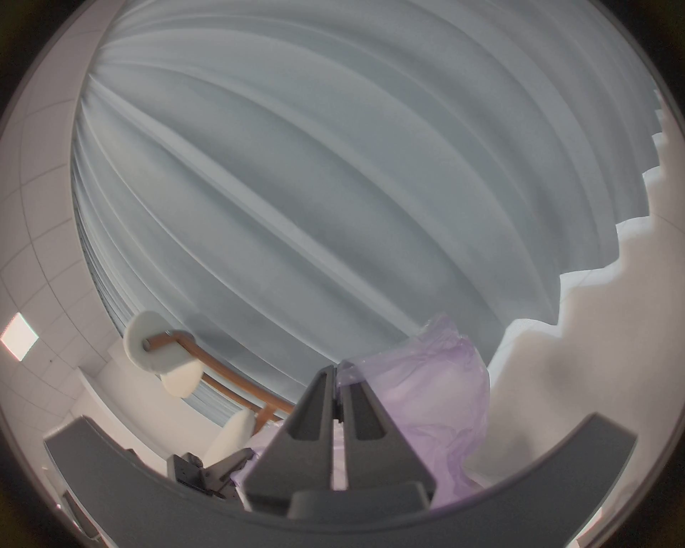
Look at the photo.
Operator: From where this photo was taken, how far away is the spot at pixel [328, 206] (millimetres)? Use a full sentence.
Robot: The distance from the camera to the spot at pixel [328, 206] is 260 mm.
Operator: How far does the camera sit from the spot at pixel [468, 290] (millimetres)? Use a full sentence.
Robot: Relative to the camera, the spot at pixel [468, 290] sits at a depth of 308 mm.
Operator: Roughly how much farther back than the spot at pixel [404, 146] is the spot at pixel [212, 293] (millimetres)? Use a full sentence.
Robot: Relative to the spot at pixel [404, 146], the spot at pixel [212, 293] is further back by 235 mm.
Operator: Please report the distance between the lens and the spot at pixel [250, 419]. Answer in millimetres. Use a full sentence.
Robot: From where the picture was taken, the spot at pixel [250, 419] is about 349 mm away.
Operator: Find the distance between the spot at pixel [298, 258] and the camera. Answer in millimetres. Tell me briefly.
Robot: The spot at pixel [298, 258] sits 386 mm from the camera.
Operator: Depth to the spot at pixel [478, 288], please. Answer in millimetres. Use a full sentence.
Robot: From where the picture was taken, the spot at pixel [478, 288] is about 311 mm away.
Operator: Give the 3D distance separating the spot at pixel [298, 258] and the spot at pixel [478, 288]. Answer in millimetres. Use a full sentence.
Robot: distance from the spot at pixel [298, 258] to the spot at pixel [478, 288] is roughly 375 mm
